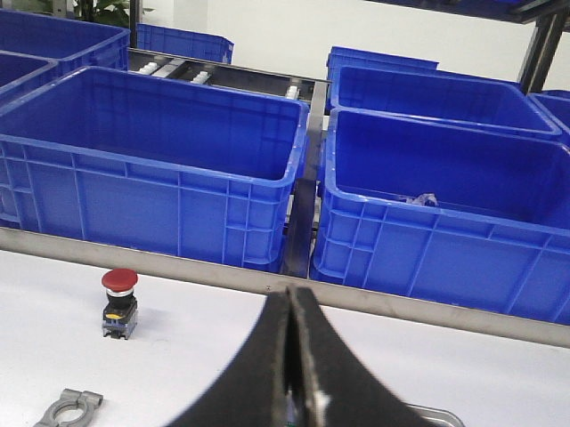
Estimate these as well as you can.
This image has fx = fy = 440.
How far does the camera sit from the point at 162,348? ~20.1 inches
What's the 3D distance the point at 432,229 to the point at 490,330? ~7.3 inches
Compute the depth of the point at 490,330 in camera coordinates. ~24.0 inches
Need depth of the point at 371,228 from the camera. ~22.0 inches
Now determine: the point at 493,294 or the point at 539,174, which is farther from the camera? the point at 539,174
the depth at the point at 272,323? ~3.7 inches
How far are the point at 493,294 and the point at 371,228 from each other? ~7.7 inches
